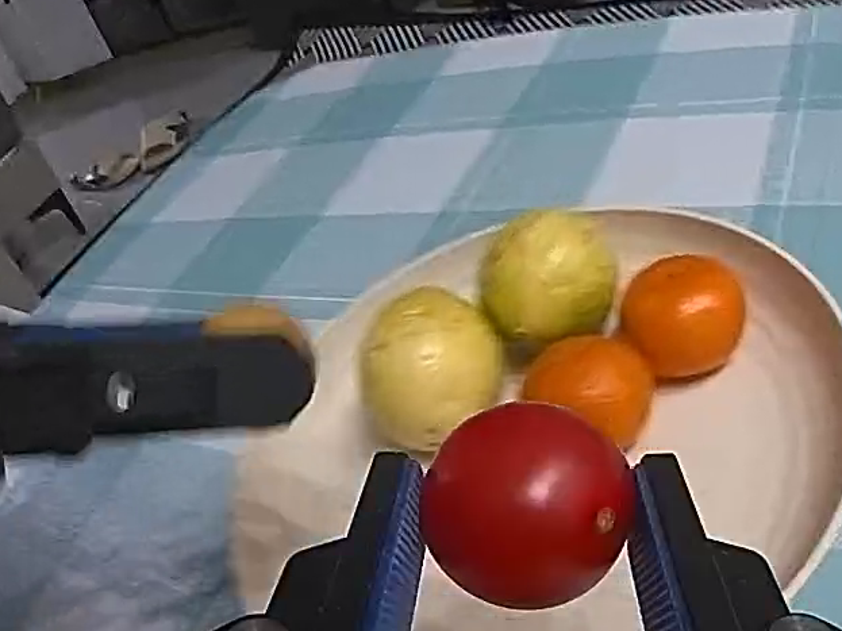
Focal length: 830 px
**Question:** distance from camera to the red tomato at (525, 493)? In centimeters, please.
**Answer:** Depth: 11.4 cm.

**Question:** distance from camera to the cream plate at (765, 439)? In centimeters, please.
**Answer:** Depth: 23.2 cm.

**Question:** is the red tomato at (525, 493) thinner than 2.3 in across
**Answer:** yes

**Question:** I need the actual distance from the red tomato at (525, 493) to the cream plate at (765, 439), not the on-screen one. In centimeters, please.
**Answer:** roughly 13.9 cm

